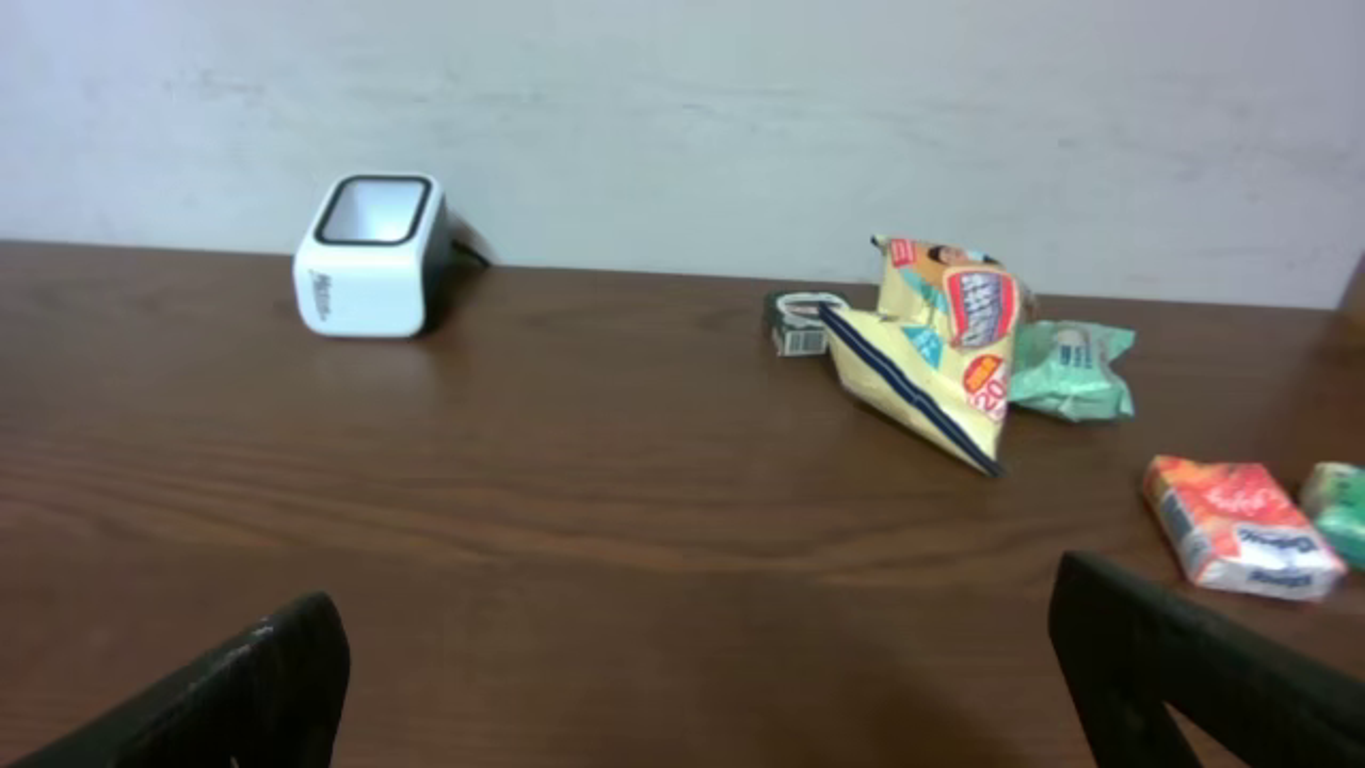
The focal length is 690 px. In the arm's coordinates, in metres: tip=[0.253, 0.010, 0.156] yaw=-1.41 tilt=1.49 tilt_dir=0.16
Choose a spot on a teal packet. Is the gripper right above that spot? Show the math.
Teal packet: at (1076, 368)
Where the gripper would land: below the image
Offset right in the image ≈ 0.251 m
Offset up in the image ≈ 0.312 m
Image right, in the arm's axes = (cos(yaw), sin(yaw)) = (cos(-1.41), sin(-1.41)) = (0.160, -0.987)
Image up, in the arm's axes = (-sin(yaw), cos(yaw)) = (0.987, 0.160)
Move = offset right · image right + offset up · image up = 0.251 · (0.160, -0.987) + 0.312 · (0.987, 0.160) = (0.348, -0.198) m
New position = tip + move = (0.253, 0.010) + (0.348, -0.198) = (0.601, -0.188) m
Distance to move = √(0.348² + (-0.198)²) = 0.400 m
Lined up (within 0.02 m)? 0.400 ≥ 0.02, so no
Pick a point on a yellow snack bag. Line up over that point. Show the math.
Yellow snack bag: at (937, 340)
Where the gripper would land: below the image
Offset right in the image ≈ 0.156 m
Offset up in the image ≈ 0.300 m
Image right, in the arm's axes = (cos(yaw), sin(yaw)) = (cos(-1.41), sin(-1.41)) = (0.160, -0.987)
Image up, in the arm's axes = (-sin(yaw), cos(yaw)) = (0.987, 0.160)
Move = offset right · image right + offset up · image up = 0.156 · (0.160, -0.987) + 0.300 · (0.987, 0.160) = (0.321, -0.106) m
New position = tip + move = (0.253, 0.010) + (0.321, -0.106) = (0.574, -0.096) m
Distance to move = √(0.321² + (-0.106)²) = 0.338 m
Lined up to begin with (within 0.02 m)? 0.338 ≥ 0.02, so no
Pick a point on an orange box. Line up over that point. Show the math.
Orange box: at (1225, 523)
Where the gripper would land: below the image
Offset right in the image ≈ 0.262 m
Offset up in the image ≈ 0.182 m
Image right, in the arm's axes = (cos(yaw), sin(yaw)) = (cos(-1.41), sin(-1.41)) = (0.160, -0.987)
Image up, in the arm's axes = (-sin(yaw), cos(yaw)) = (0.987, 0.160)
Move = offset right · image right + offset up · image up = 0.262 · (0.160, -0.987) + 0.182 · (0.987, 0.160) = (0.222, -0.229) m
New position = tip + move = (0.253, 0.010) + (0.222, -0.229) = (0.475, -0.219) m
Distance to move = √(0.222² + (-0.229)²) = 0.319 m
Lined up to begin with (within 0.02 m)? 0.319 ≥ 0.02, so no
